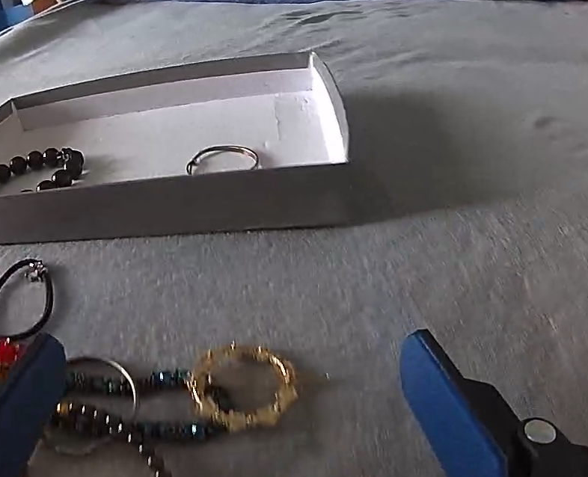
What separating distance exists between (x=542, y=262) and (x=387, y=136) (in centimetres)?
15.2

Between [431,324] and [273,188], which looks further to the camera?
[273,188]

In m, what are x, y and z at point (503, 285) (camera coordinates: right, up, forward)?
(0.098, -0.023, 0.198)

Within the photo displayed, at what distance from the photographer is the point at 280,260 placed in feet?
0.73

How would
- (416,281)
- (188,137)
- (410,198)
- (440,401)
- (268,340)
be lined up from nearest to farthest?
(440,401)
(268,340)
(416,281)
(410,198)
(188,137)

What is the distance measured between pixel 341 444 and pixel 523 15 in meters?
0.79

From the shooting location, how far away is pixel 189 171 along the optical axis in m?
0.29

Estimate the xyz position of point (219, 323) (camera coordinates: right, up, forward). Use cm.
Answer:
(-3.1, -3.7, 19.4)

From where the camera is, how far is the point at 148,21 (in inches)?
29.49

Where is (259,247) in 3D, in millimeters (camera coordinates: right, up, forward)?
(-18, -4, 233)

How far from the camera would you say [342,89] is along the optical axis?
1.317 ft

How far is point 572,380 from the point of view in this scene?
0.15 meters

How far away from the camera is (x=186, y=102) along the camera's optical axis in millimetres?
380

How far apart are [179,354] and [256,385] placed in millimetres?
36

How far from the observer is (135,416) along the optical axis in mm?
156

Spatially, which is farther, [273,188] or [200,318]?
[273,188]

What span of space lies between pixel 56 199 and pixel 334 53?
0.37m

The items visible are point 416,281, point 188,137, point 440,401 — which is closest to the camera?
point 440,401

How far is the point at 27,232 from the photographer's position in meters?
0.23

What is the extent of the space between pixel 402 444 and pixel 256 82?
0.31 metres

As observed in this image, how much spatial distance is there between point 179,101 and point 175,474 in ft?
1.05

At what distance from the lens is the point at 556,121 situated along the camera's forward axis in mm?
331

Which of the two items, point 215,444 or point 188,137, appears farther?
point 188,137
